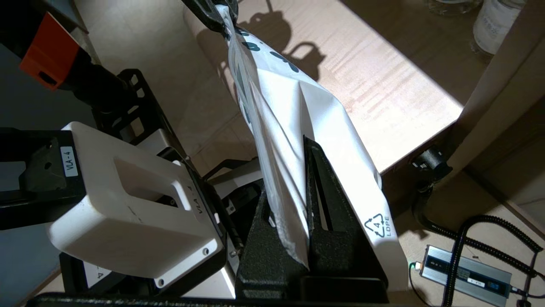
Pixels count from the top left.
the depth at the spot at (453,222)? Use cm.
90.1 centimetres
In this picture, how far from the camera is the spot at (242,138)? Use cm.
132.3 centimetres
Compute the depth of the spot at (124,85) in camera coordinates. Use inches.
24.8 inches
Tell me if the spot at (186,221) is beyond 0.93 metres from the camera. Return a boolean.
false
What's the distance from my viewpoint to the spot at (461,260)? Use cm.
83.9 centimetres
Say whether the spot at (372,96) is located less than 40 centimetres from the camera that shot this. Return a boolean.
true
